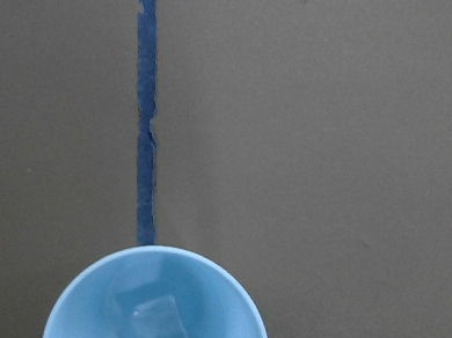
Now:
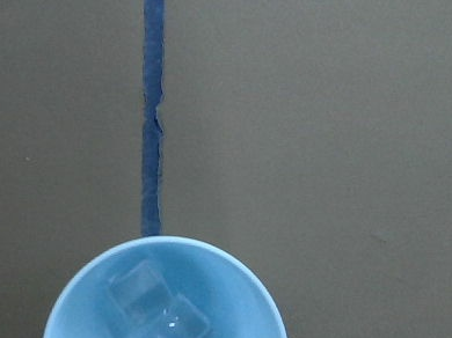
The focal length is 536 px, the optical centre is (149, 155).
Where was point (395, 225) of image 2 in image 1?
[378, 230]
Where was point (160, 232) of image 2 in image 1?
[154, 239]
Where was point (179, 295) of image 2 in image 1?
[170, 301]
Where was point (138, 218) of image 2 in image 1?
[134, 225]
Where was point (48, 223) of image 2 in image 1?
[48, 232]
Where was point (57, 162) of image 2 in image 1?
[56, 174]
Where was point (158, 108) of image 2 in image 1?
[151, 121]
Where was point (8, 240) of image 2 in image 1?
[11, 248]
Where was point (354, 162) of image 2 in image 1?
[338, 171]
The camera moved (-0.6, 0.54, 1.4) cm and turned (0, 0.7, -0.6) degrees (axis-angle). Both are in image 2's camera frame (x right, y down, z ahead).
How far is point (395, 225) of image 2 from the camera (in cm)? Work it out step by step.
Match in image 1: (378, 230)
Lens distortion: small
Corrected for the turn = (378, 230) rotated by (0, -0.7, 0.6) degrees = (370, 232)
Disparity in x = 370 - 395 = -25 px
Pixels from centre = 370 - 149 = 221 px
Depth = (focal length · move right - pixels from centre · move ahead) / disparity = (536 · (-0.6) - 221 · 1.4) / (-25) = (-321.6 - 309.4) / (-25) = -631 / (-25) = 25.2 cm
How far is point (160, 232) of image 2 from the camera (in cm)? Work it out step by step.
Match in image 1: (154, 239)
Lens distortion: small
Corrected for the turn = (154, 239) rotated by (0, -0.7, 0.6) degrees = (147, 239)
Disparity in x = 147 - 160 = -13 px
Pixels from centre = 147 - 149 = -2 px
Depth = (focal length · move right - pixels from centre · move ahead) / disparity = (536 · (-0.6) - (-2) · 1.4) / (-13) = (-321.6 - (-2.8)) / (-13) = -318.8 / (-13) = 24.5 cm
